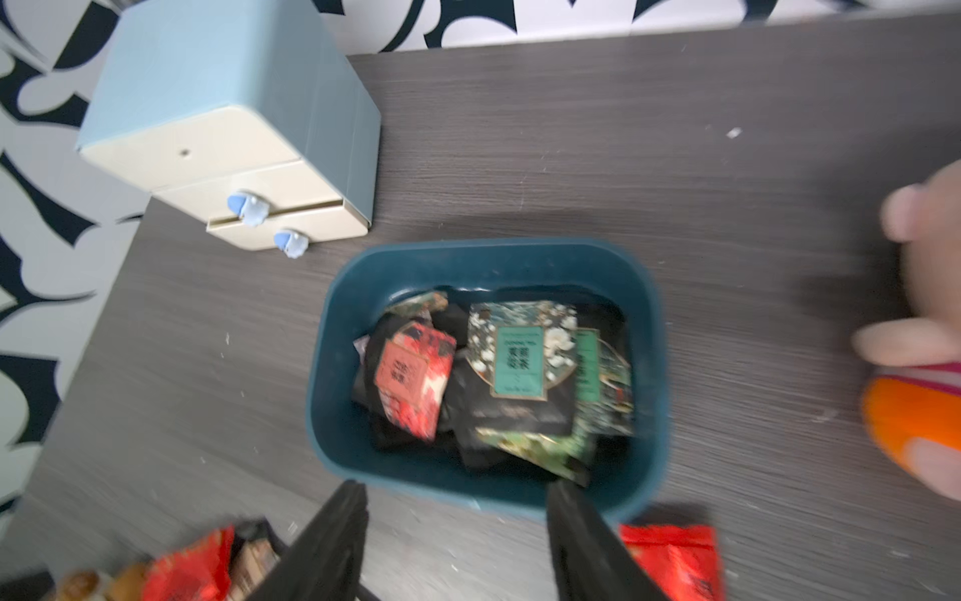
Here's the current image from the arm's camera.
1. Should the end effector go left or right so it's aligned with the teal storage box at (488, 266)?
Looks like right.
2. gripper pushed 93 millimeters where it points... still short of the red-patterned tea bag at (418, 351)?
Yes.
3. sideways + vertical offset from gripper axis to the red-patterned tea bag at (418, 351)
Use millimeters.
You'd move 38 millimeters left and 61 millimeters down.
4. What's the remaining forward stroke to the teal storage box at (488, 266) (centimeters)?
19.1 centimeters in the pointing direction.
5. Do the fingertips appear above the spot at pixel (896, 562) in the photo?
Yes.
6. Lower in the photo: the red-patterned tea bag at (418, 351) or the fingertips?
In the photo, the fingertips appear lower than the red-patterned tea bag at (418, 351).
